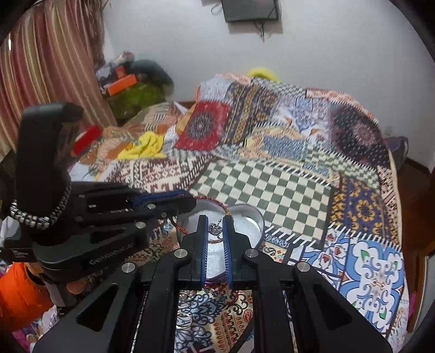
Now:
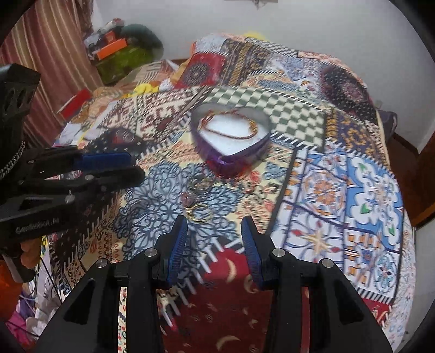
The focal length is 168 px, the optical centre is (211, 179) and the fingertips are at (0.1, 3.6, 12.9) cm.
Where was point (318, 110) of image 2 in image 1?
[325, 186]
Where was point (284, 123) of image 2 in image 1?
[283, 214]
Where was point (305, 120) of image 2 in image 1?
[308, 205]
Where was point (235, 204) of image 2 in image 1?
[214, 315]
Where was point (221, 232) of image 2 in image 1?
[198, 339]
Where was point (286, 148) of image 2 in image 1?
[280, 247]
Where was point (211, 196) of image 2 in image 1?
[194, 304]
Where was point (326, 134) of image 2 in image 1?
[330, 219]
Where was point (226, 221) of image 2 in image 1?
[204, 330]
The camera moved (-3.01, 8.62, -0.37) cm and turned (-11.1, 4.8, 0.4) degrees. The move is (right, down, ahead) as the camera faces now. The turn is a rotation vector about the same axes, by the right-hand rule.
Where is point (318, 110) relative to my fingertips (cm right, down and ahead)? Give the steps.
In image 1: (325, 186)
Lens distortion: too large to triangulate
Estimated depth ≈ 23.4 cm
Right of the camera ≈ 18.8 cm
Down from the camera ≈ -12.1 cm
From the fingertips = (right, down, depth) - fingertips = (18.8, -12.1, 23.4) - (0.1, 3.6, 12.9) = (18.7, -15.7, 10.5) cm
Is that point where the fingertips would close? no
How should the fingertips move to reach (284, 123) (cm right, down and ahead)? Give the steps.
In image 1: (283, 214)
Lens distortion: too large to triangulate
Estimated depth ≈ 22.4 cm
Right of the camera ≈ 10.8 cm
Down from the camera ≈ -8.3 cm
From the fingertips = (right, down, depth) - fingertips = (10.8, -8.3, 22.4) - (0.1, 3.6, 12.9) = (10.7, -11.9, 9.5) cm
Is that point where the fingertips would close? no
